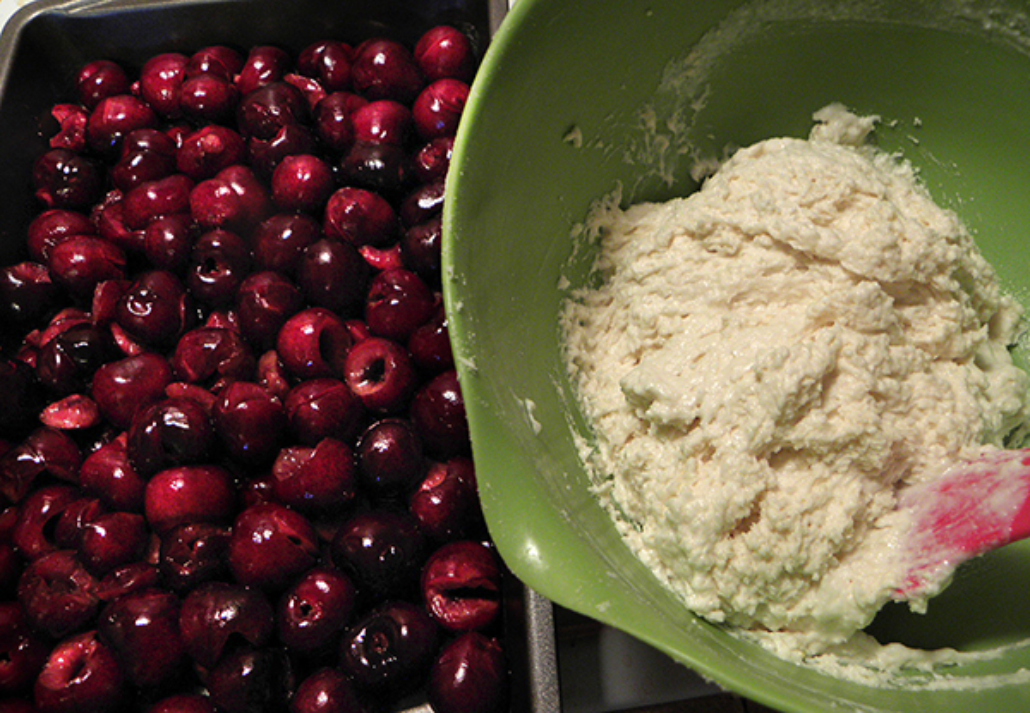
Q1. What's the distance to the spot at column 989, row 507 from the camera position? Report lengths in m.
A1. 0.222 m

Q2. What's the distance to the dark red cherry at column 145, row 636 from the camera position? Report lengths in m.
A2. 0.251 m

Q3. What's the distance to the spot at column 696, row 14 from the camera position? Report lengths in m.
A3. 0.260 m

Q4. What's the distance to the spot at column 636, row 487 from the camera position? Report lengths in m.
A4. 0.244 m

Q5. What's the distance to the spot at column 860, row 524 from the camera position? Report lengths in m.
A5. 0.232 m

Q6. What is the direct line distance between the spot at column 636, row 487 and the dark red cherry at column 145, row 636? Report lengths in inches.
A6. 5.0 in

